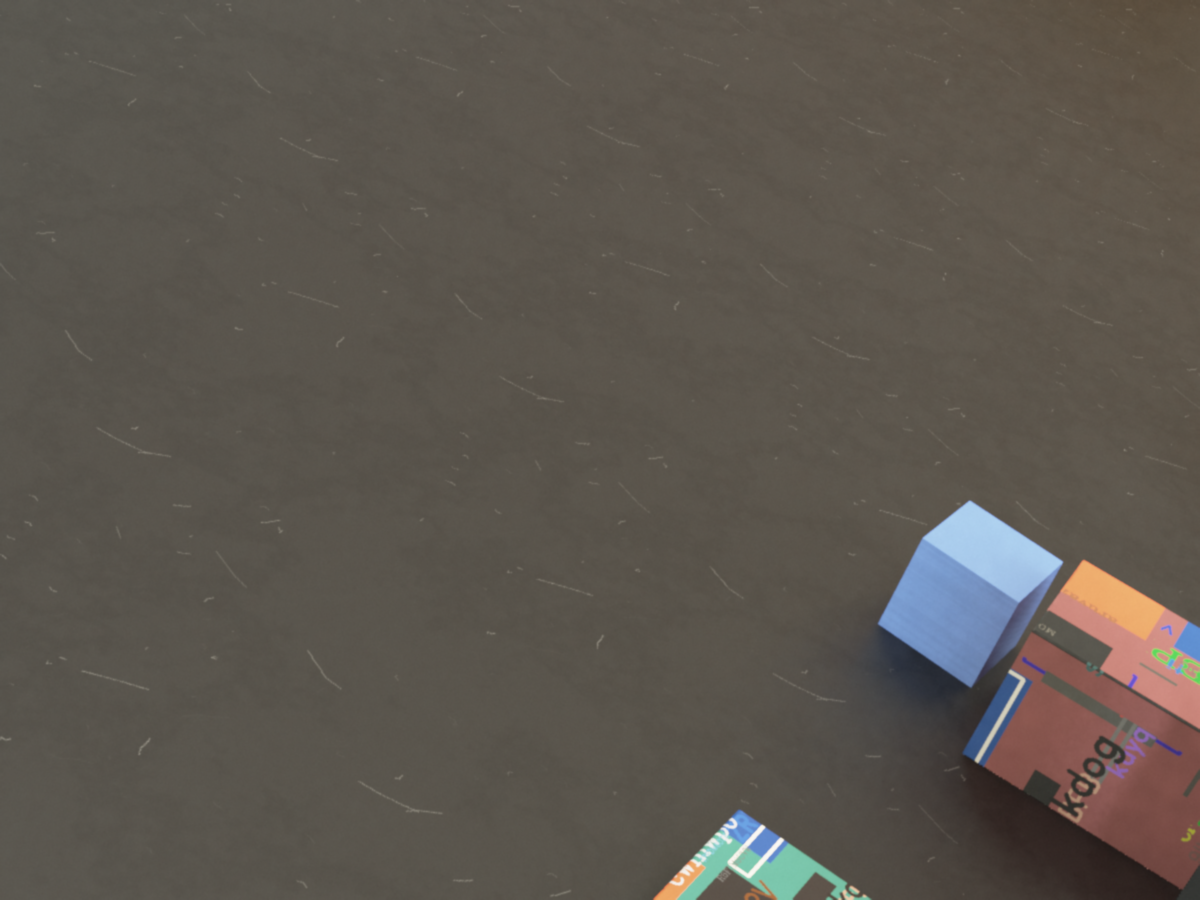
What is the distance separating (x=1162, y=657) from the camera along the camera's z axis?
967 mm

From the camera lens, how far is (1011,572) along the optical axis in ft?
3.36

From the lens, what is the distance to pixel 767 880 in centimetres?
84.6

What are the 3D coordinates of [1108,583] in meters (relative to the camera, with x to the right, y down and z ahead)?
(0.222, 0.058, 1.001)

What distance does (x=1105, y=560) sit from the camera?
116.3cm

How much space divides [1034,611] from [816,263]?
332mm

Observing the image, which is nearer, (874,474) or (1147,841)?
(1147,841)

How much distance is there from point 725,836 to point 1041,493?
1.327 ft

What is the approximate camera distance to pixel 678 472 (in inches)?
43.14

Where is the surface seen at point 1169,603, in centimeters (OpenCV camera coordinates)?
(28.6, 7.7, 115.0)

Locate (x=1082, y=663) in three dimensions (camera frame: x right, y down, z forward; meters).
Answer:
(0.199, 0.088, 0.946)

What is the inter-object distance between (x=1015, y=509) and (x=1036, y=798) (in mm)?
229

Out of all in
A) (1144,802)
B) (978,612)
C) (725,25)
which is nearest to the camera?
(1144,802)

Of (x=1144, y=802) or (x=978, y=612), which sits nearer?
(x=1144, y=802)

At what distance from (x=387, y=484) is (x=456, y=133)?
0.36 metres

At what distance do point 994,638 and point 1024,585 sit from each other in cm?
2.7

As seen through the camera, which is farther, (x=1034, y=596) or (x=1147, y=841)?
(x=1034, y=596)

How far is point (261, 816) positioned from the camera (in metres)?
0.82

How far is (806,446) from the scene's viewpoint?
1.16 metres

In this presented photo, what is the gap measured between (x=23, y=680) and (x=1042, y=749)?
0.42 meters

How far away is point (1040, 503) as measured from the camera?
118.8 cm

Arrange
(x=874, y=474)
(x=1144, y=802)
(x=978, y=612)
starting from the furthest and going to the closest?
1. (x=874, y=474)
2. (x=978, y=612)
3. (x=1144, y=802)

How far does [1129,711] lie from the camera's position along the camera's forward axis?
3.096 feet
